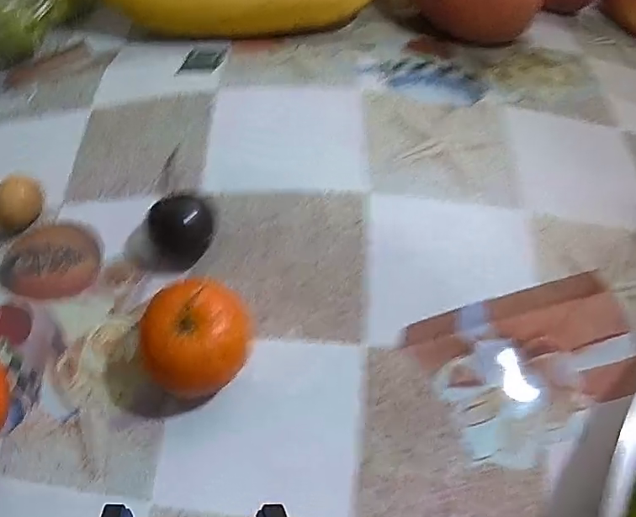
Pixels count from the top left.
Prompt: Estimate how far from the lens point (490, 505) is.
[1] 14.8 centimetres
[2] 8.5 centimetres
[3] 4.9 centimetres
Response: [1]

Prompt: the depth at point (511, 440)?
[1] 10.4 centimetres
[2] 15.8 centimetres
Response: [2]

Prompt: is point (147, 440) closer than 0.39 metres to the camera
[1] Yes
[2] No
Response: [1]

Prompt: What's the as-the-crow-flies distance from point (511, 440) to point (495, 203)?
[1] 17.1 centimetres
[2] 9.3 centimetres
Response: [2]

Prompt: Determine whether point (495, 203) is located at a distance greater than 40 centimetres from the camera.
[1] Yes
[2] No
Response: [2]

